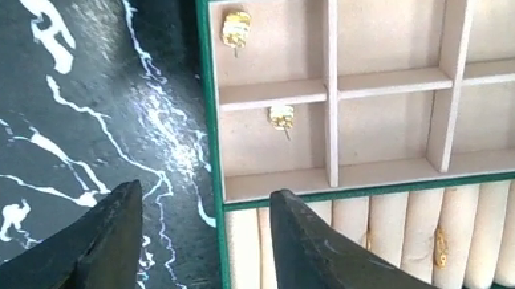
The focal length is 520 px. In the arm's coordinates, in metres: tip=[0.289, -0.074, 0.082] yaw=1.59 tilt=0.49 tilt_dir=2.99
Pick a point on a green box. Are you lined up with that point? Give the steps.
Green box: at (442, 74)
Going straight down, the gripper lands at: (194, 104)
Gap right in the picture ≈ 0.101 m
Gap up in the picture ≈ 0.016 m
Picture right, in the arm's axes = (cos(yaw), sin(yaw)) = (cos(1.59), sin(1.59)) = (-0.019, 1.000)
Picture up, in the arm's axes = (-sin(yaw), cos(yaw)) = (-1.000, -0.019)
Move = gap right × picture right + gap up × picture up = 0.101 × (-0.019, 1.000) + 0.016 × (-1.000, -0.019) = (-0.018, 0.101) m
Target = tip + move = (0.289, -0.074) + (-0.018, 0.101) = (0.271, 0.027) m
Distance to move = √((-0.018)² + 0.101²) = 0.103 m
Lined up (within 0.02 m)? 0.103 ≥ 0.02, so no
